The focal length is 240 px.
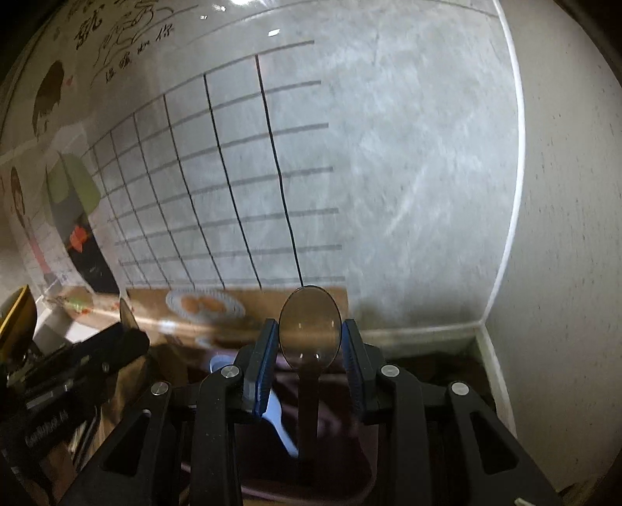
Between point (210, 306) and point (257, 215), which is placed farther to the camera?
point (210, 306)

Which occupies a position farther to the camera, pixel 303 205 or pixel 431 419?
pixel 303 205

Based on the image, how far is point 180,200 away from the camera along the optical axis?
18.1 centimetres

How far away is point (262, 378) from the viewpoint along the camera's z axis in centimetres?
7.7

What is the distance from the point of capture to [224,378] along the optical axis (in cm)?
7.3

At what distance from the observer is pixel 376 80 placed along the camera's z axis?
112 mm

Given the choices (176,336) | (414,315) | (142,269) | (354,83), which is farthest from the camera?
(176,336)

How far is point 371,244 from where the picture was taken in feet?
0.589

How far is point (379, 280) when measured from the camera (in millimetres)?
197

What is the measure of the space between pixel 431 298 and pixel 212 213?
0.680 feet

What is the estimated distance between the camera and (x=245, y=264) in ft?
0.690

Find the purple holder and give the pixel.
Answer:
[342,440]

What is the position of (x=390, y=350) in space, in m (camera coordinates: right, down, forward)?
(0.085, 0.091, 0.232)

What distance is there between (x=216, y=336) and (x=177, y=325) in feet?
0.220

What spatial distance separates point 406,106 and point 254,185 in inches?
4.74

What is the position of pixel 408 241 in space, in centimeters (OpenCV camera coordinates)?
(7.6, -1.8, 17.3)

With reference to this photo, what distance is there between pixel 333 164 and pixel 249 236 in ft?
0.295

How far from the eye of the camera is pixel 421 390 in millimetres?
65
